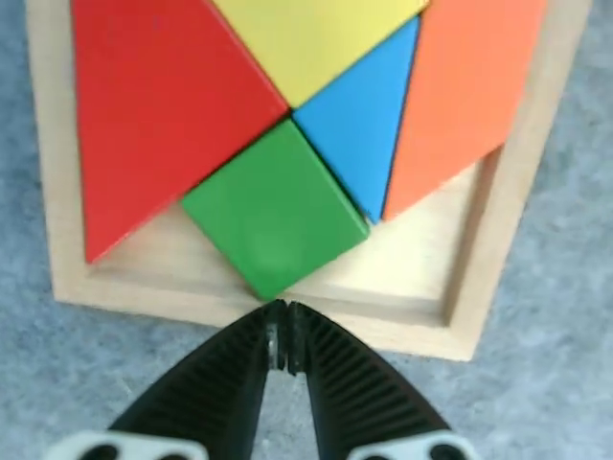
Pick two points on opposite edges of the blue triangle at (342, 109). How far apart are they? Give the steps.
True span ≈ 2.2 cm
Opposite edges: (307, 102), (399, 121)
Apparent span = √((399 − 307)² + (121 − 102)²) = 94 px
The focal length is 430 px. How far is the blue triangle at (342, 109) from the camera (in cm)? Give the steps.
Depth = focal length × true span ÷ apparent span = 430 × 2.2 ÷ 94 = 10.1 cm
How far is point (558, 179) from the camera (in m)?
0.11
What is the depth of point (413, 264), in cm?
11.9
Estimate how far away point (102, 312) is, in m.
0.13
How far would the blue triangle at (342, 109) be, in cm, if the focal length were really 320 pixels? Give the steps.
Depth = focal length × true span ÷ apparent span = 320 × 2.2 ÷ 94 = 7.5 cm
